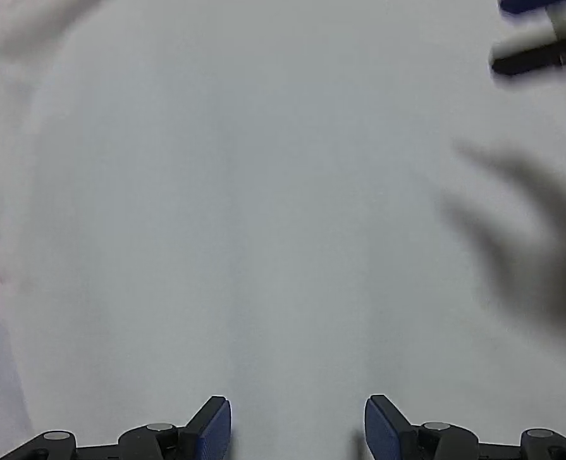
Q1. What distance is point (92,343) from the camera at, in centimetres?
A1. 19.6 centimetres

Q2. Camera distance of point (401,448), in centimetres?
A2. 9.7 centimetres

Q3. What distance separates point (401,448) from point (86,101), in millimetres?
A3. 265 millimetres

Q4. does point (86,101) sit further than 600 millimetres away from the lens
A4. No

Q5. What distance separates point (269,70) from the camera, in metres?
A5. 0.315 metres

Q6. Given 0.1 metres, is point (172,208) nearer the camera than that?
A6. No

